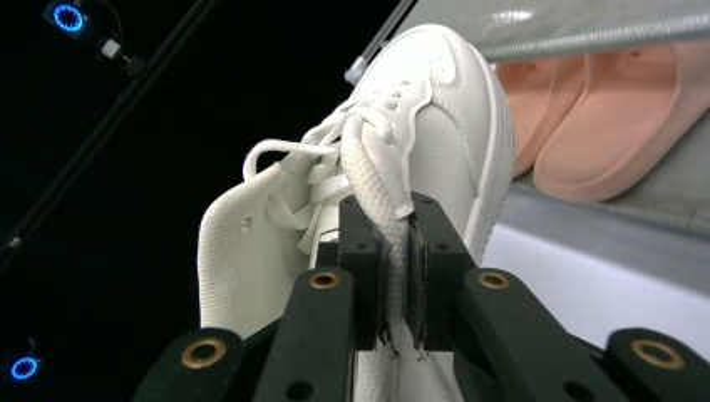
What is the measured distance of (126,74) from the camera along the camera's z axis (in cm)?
96.2

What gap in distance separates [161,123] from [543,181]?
3.379 ft

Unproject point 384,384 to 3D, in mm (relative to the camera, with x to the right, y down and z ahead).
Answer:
(7, 43, 85)

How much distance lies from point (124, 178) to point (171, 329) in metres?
0.519

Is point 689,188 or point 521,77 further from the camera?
point 521,77

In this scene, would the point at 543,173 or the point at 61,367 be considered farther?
the point at 61,367

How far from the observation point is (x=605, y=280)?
0.949ft

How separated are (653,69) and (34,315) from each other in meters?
1.412

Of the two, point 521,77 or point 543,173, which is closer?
point 543,173

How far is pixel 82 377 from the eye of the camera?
1.109 meters

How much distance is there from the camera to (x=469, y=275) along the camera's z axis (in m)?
0.071

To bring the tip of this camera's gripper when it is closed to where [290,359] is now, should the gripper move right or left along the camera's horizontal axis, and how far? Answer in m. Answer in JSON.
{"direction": "left", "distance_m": 0.018}

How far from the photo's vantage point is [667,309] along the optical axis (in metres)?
0.253

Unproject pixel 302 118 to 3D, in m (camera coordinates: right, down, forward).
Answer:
(-0.176, -0.279, 1.235)

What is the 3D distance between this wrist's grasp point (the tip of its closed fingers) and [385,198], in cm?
2.3

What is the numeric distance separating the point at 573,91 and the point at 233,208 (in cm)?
39.4

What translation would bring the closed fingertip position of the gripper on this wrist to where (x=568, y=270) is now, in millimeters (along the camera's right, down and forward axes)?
(176, 54, 200)

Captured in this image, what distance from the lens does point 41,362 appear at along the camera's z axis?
1044mm

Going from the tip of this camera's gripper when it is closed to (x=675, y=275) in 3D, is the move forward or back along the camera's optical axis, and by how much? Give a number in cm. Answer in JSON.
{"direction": "forward", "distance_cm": 14.7}

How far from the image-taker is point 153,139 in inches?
40.91

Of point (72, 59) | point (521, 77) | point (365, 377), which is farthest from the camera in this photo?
point (72, 59)

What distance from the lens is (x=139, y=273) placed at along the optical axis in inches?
43.59

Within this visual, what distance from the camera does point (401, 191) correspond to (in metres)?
0.093

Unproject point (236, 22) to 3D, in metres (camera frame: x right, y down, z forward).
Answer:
(-0.340, -0.515, 1.049)

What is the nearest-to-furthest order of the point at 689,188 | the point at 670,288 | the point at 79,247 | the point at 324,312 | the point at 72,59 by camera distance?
the point at 324,312 → the point at 670,288 → the point at 689,188 → the point at 72,59 → the point at 79,247

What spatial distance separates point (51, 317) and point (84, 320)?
0.260 feet
